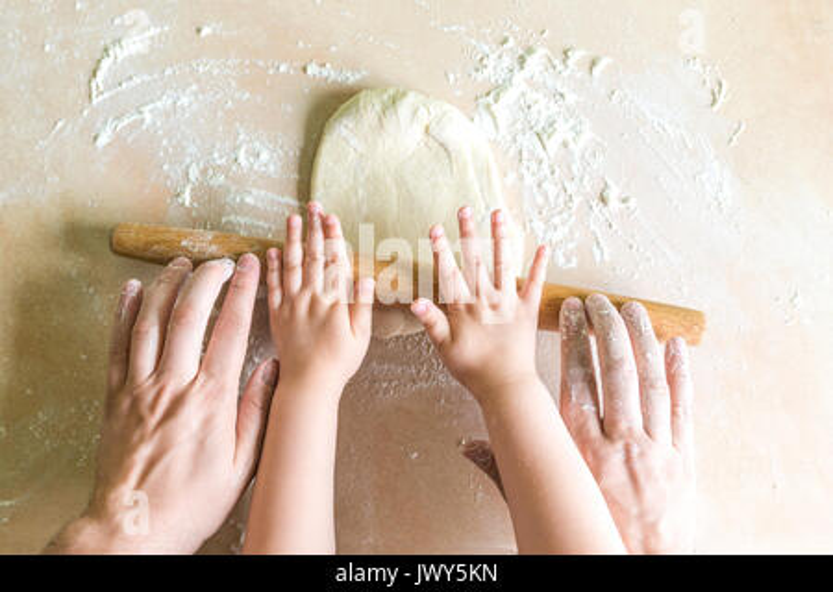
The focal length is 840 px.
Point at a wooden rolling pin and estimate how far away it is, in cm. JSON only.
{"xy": [234, 246], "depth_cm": 55.1}
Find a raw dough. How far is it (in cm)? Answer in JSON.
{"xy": [404, 174], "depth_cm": 58.5}
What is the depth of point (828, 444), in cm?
60.8
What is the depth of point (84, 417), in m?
0.559
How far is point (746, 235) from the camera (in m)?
0.630
